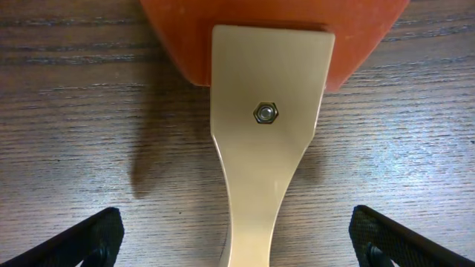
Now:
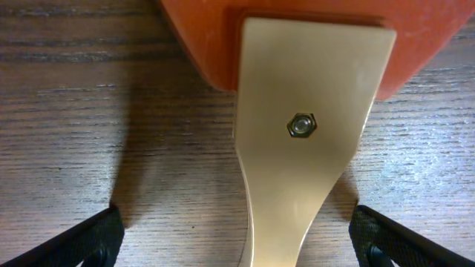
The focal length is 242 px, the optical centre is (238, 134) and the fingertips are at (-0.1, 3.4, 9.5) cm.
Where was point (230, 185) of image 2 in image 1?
[211, 172]
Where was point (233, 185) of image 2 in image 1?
[214, 171]
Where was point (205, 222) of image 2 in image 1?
[191, 207]
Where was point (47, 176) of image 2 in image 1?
[46, 168]
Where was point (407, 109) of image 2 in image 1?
[361, 100]
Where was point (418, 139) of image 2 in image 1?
[372, 127]
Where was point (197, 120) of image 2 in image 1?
[180, 113]
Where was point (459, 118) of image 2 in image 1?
[404, 107]
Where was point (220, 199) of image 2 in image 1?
[203, 185]
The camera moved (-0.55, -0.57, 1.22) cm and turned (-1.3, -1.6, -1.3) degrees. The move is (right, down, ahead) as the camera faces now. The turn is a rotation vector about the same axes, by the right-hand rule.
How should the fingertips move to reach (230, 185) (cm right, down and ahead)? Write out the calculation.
Same point in image 1: (211, 172)
Lens distortion: small
Corrected for the turn = (211, 172) rotated by (1.3, 1.6, 1.3) degrees = (217, 166)
Shift in y = 166 - 185 = -19 px
Pixels from centre = 166 - 134 = 32 px
Depth = (focal length × move down - pixels from centre × move ahead) / shift = (242 × (-0.57) - 32 × 1.22) / (-19) = (-137.94 - 39.04) / (-19) = -176.98 / (-19) = 9.3 cm
Right of the camera = (x - centre x) × depth / focal length = (230 - 238) × 9.3 / 242 = -0.3 cm
Down from the camera = (y - centre y) × depth / focal length = (185 - 134) × 9.3 / 242 = 2.0 cm
Offset = (right, down, depth) - fingertips = (-0.3, 2.0, 9.3) - (-0.1, 3.4, 9.5) = (-0.2, -1.4, -0.2) cm
Between the fingers? maybe
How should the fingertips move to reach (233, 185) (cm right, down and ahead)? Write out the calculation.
Same point in image 1: (214, 171)
Lens distortion: small
Corrected for the turn = (214, 171) rotated by (1.3, 1.6, 1.3) degrees = (220, 165)
Shift in y = 165 - 185 = -20 px
Pixels from centre = 165 - 134 = 31 px
Depth = (focal length × move down - pixels from centre × move ahead) / shift = (242 × (-0.57) - 31 × 1.22) / (-20) = (-137.94 - 37.82) / (-20) = -175.76 / (-20) = 8.8 cm
Right of the camera = (x - centre x) × depth / focal length = (233 - 238) × 8.8 / 242 = -0.2 cm
Down from the camera = (y - centre y) × depth / focal length = (185 - 134) × 8.8 / 242 = 1.9 cm
Offset = (right, down, depth) - fingertips = (-0.2, 1.9, 8.8) - (-0.1, 3.4, 9.5) = (-0.1, -1.5, -0.7) cm
Between the fingers? maybe
